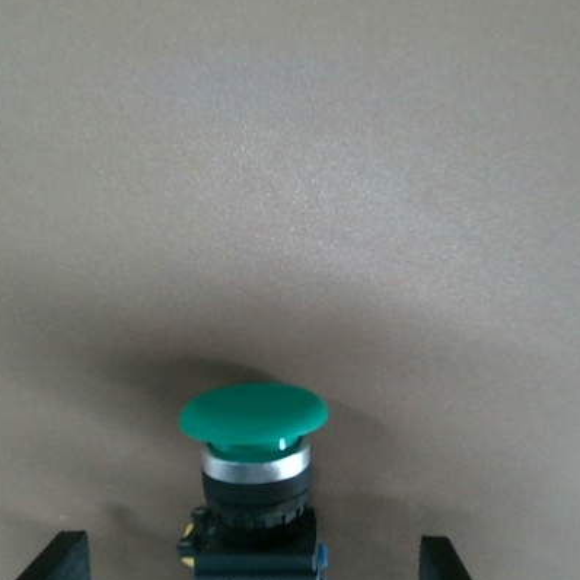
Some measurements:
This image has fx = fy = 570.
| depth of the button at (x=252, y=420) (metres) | 0.14 |
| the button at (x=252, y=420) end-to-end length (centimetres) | 4 |
